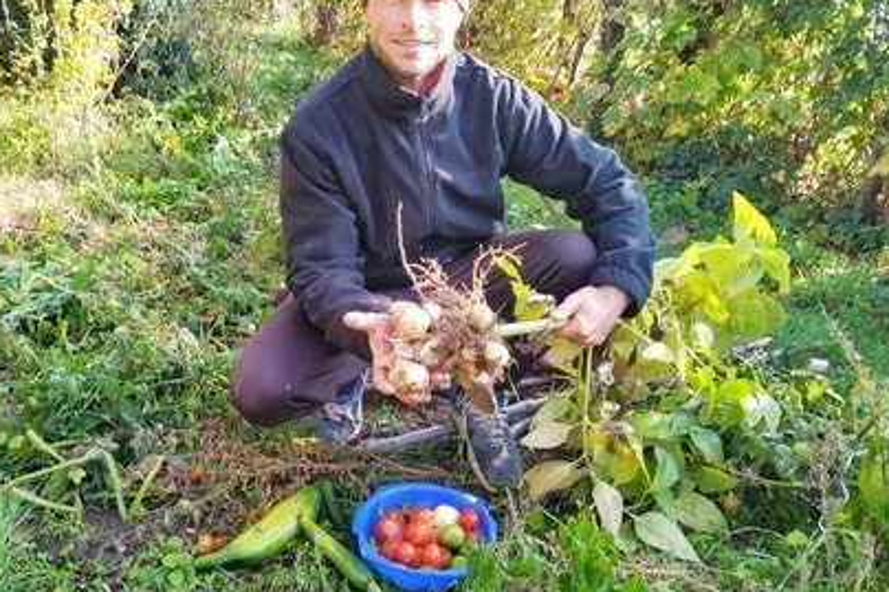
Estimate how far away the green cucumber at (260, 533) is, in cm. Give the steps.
Edge pixels: (201, 569), (318, 488)
True span ≈ 33.5 cm
Apparent span = √((318 − 201)² + (569 − 488)²) = 142 px
Focal length ≈ 840 px
Depth = focal length × true span ÷ apparent span = 840 × 33.5 ÷ 142 = 198.2 cm
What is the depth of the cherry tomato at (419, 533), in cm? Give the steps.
Edge pixels: (404, 533), (438, 533)
True span ≈ 8.0 cm
Apparent span = 438 − 404 = 34 px
Depth = focal length × true span ÷ apparent span = 840 × 8.0 ÷ 34 = 197.6 cm
